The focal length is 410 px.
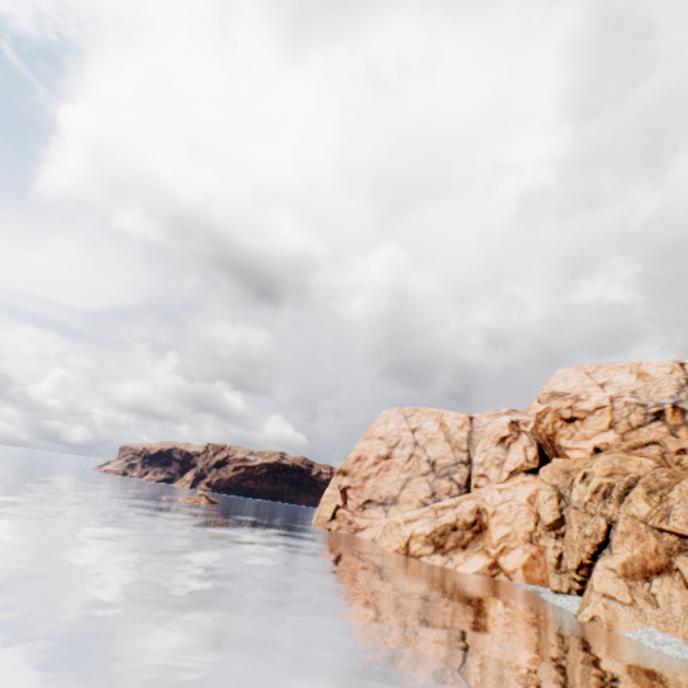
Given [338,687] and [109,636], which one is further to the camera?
[109,636]

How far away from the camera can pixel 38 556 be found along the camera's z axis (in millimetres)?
26870

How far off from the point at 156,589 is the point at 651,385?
67.0m

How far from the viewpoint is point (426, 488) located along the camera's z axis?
3072 inches

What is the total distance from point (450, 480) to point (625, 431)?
106ft

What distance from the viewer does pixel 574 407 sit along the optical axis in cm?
6049

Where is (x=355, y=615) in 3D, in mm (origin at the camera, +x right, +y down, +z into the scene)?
(696, 17217, 24847)

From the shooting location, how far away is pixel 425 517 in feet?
188

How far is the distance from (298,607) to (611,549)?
2863 cm

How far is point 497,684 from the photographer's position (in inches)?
704

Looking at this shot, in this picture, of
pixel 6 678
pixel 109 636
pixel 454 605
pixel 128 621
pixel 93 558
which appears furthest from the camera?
pixel 454 605

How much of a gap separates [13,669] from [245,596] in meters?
14.0

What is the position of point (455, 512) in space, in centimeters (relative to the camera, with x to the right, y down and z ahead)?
(1531, 2352, 5531)

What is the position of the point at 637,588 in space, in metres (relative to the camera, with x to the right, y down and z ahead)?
(23.86, 20.06, 32.71)

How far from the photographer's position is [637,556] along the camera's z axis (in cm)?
3388

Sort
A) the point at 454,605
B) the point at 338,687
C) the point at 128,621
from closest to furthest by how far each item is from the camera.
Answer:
the point at 338,687
the point at 128,621
the point at 454,605

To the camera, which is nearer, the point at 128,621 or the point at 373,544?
the point at 128,621

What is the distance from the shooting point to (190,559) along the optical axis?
32.7 meters

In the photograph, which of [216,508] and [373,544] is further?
[216,508]

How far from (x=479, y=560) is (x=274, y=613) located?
34.7 meters

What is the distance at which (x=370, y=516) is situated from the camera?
77.3m

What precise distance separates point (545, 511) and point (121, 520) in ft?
158

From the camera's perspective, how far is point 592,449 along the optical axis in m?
52.8
